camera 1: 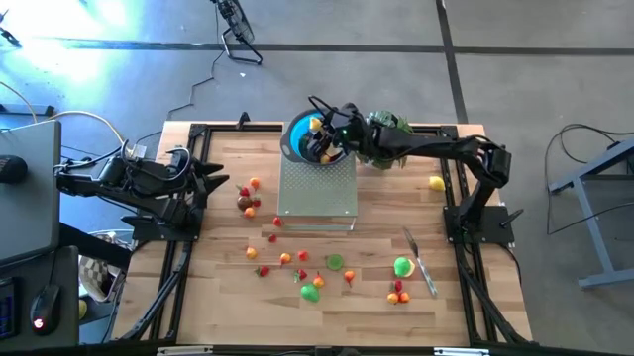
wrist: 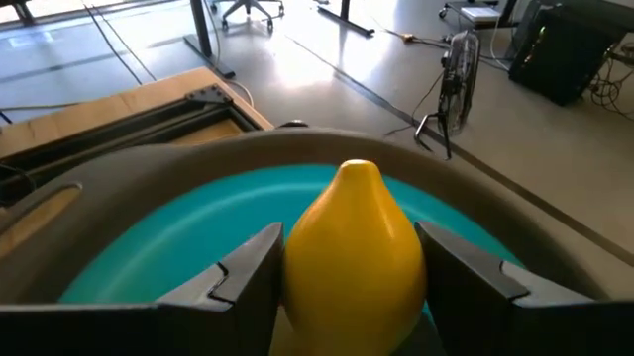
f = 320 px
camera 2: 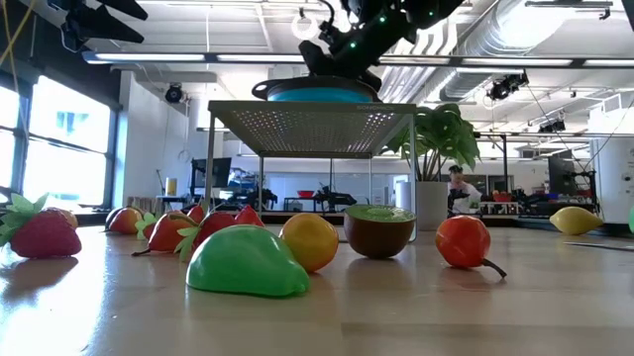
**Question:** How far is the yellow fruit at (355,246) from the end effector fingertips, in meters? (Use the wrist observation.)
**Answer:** Approximately 0.026 metres

